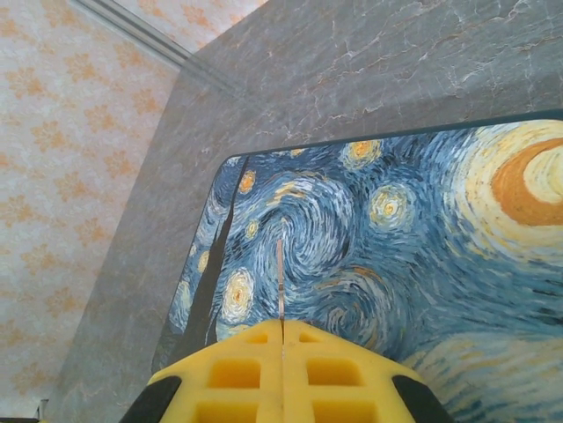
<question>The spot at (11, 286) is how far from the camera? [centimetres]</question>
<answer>59.8 cm</answer>
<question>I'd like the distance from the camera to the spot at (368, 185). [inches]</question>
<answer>4.2 in</answer>
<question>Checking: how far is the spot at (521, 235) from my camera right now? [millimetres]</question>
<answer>72 mm</answer>
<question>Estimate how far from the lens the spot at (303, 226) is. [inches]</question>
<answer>4.9 in</answer>
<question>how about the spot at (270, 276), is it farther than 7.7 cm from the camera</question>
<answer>Yes</answer>
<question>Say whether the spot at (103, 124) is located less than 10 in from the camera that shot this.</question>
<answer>No</answer>
